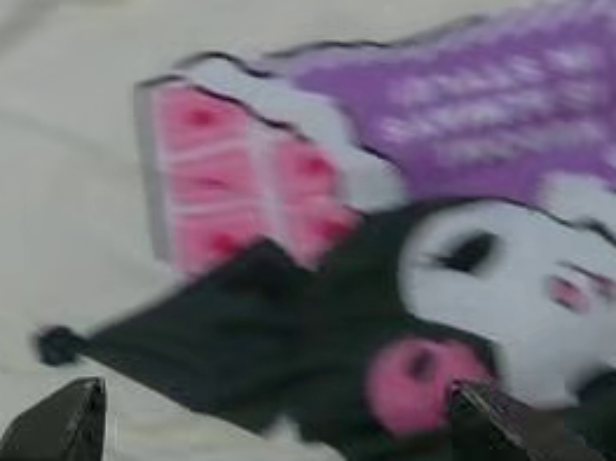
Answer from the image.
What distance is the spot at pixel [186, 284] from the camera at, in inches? about 13.1 in
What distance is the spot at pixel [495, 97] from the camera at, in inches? about 14.3 in
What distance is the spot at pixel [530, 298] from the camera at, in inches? about 12.9 in
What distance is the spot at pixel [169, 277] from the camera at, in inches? about 13.2 in
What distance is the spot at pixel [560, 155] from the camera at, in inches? about 13.9 in
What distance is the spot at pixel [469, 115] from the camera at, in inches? about 14.2 in
